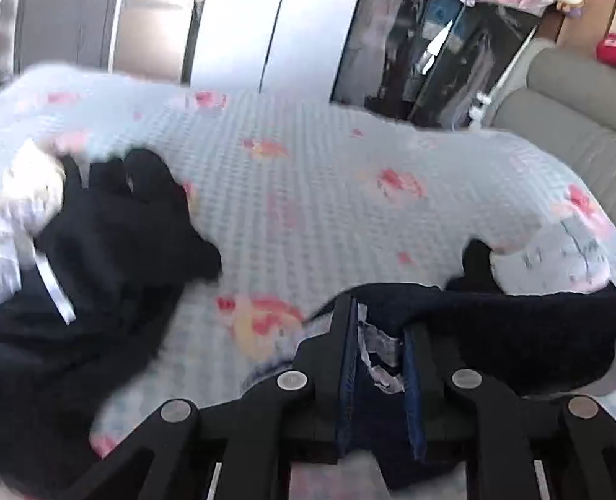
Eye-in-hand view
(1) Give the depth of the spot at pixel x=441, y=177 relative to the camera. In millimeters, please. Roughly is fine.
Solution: 1005
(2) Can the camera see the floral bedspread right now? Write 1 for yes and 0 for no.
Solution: 1
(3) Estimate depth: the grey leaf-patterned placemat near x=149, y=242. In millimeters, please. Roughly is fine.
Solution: grey leaf-patterned placemat not found
